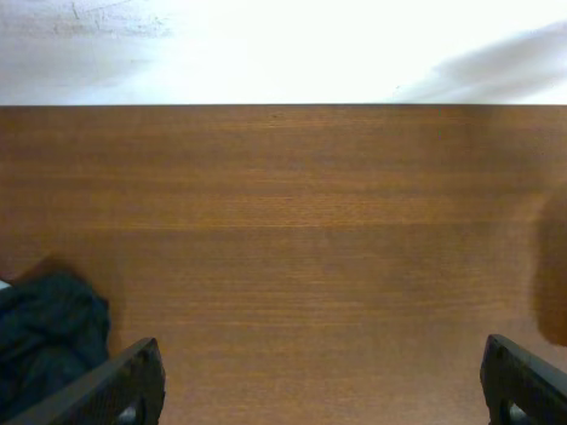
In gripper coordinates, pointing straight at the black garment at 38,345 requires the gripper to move down.
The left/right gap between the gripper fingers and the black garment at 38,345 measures 26.7 centimeters to the left.
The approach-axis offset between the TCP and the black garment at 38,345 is 20.0 centimeters.
